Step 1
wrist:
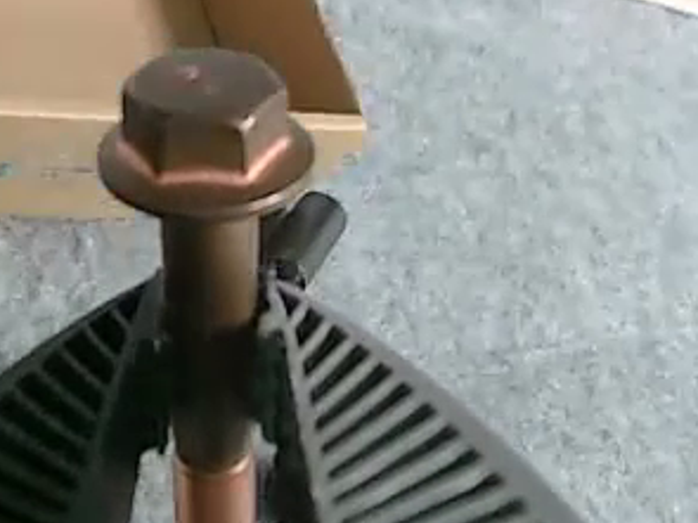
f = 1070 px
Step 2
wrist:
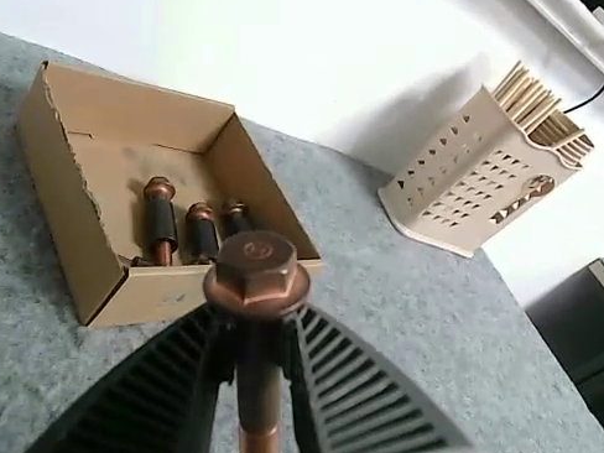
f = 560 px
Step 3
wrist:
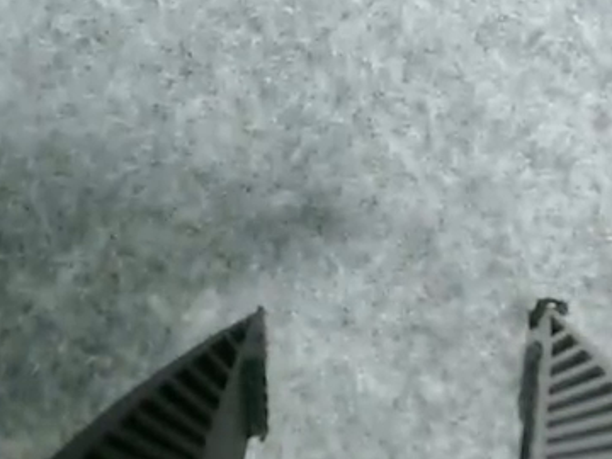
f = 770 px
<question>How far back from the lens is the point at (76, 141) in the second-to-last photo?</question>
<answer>Depth: 37.4 cm.</answer>
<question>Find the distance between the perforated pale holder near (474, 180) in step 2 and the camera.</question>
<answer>It's 60.3 cm away.</answer>
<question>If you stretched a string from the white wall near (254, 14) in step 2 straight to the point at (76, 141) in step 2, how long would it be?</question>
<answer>That's roughly 20.2 cm.</answer>
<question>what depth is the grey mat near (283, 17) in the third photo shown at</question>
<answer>Estimated at 17.8 cm.</answer>
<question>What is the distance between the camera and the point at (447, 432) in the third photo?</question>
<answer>Close to 16.2 cm.</answer>
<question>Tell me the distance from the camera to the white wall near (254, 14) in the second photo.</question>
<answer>Roughly 48.4 cm from the viewpoint.</answer>
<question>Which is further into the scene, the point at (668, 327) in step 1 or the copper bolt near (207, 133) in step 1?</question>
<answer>I think the point at (668, 327) in step 1.</answer>
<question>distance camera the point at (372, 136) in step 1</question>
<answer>Roughly 40.2 cm from the viewpoint.</answer>
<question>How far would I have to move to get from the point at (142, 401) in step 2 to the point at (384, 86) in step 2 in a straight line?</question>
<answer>I get 55.8 cm.</answer>
